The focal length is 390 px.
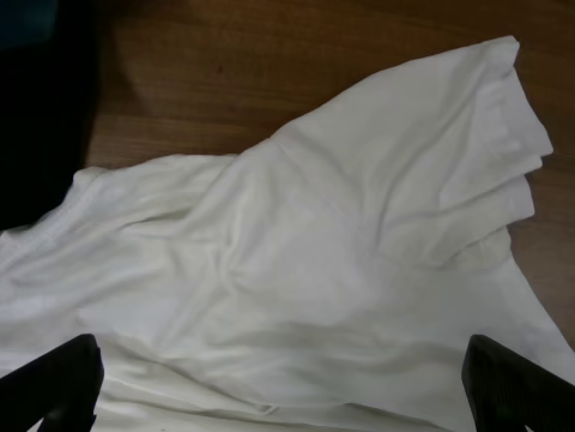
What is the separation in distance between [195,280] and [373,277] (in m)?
0.118

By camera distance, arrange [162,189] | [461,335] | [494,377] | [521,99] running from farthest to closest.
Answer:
1. [521,99]
2. [461,335]
3. [162,189]
4. [494,377]

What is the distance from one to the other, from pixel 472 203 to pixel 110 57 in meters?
0.268

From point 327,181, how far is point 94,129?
0.511 ft

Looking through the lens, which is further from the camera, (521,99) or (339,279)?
(521,99)

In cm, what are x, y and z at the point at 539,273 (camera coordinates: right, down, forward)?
(18.5, 4.2, 28.4)

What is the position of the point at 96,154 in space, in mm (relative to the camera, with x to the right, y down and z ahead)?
(-122, -39, 246)

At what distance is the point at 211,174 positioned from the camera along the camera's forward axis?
0.838ft

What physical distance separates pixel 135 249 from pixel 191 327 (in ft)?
0.198

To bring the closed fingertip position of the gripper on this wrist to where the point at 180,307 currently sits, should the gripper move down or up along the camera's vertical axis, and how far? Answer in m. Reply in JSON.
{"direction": "down", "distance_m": 0.024}

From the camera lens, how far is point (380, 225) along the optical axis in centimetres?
27.0

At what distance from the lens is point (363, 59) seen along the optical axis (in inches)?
10.93

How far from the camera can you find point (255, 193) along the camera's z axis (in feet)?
0.848

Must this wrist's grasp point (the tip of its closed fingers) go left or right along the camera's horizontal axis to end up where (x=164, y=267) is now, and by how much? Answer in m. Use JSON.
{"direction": "left", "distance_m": 0.077}

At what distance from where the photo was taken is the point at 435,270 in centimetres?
27.3

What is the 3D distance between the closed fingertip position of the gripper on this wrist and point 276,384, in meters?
0.173

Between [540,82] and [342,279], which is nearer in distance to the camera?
[342,279]

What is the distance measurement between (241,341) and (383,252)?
0.112 metres

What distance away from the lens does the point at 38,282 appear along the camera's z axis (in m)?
0.235

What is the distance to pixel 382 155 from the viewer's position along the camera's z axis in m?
0.274

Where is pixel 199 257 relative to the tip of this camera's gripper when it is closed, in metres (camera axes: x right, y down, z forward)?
(-0.055, -0.007, 0.155)

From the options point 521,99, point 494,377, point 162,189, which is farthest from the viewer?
point 521,99

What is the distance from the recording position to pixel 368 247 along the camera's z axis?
267 mm

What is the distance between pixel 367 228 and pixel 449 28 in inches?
6.47

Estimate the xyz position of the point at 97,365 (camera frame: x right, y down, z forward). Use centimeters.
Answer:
(-4.6, 3.6, 9.4)

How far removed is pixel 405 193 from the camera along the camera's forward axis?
27.4cm

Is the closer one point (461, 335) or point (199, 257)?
point (199, 257)
